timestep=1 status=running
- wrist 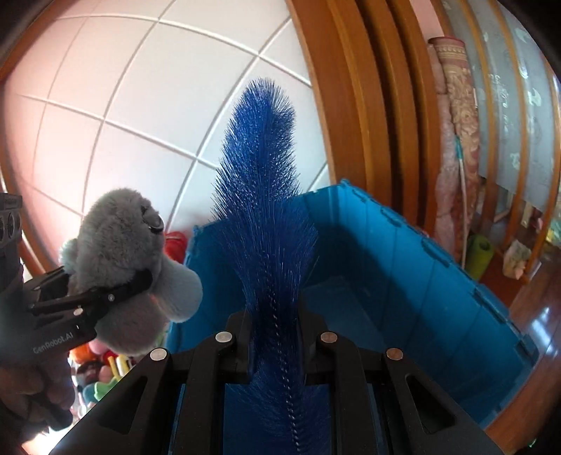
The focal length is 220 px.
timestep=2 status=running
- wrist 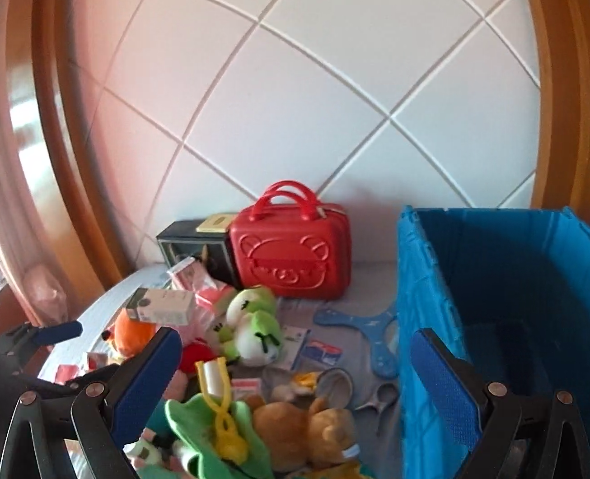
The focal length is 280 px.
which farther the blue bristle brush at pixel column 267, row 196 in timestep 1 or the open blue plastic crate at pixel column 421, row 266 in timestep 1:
the open blue plastic crate
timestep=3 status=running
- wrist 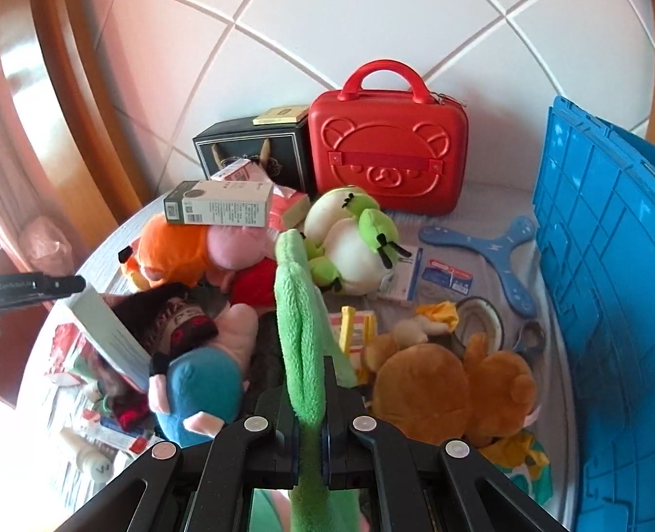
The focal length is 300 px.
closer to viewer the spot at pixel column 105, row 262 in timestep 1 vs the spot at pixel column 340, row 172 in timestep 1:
the spot at pixel column 105, row 262 in timestep 1
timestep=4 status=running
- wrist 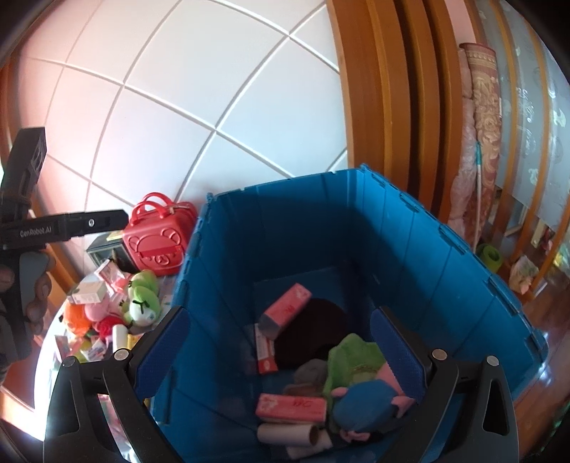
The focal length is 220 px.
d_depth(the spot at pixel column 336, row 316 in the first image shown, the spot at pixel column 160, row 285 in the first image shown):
15 in
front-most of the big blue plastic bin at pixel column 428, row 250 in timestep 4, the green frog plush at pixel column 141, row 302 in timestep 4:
the big blue plastic bin
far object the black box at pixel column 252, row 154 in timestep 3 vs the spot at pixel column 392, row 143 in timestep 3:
the black box at pixel column 252, row 154 in timestep 3
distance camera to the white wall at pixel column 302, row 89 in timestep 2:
25 in
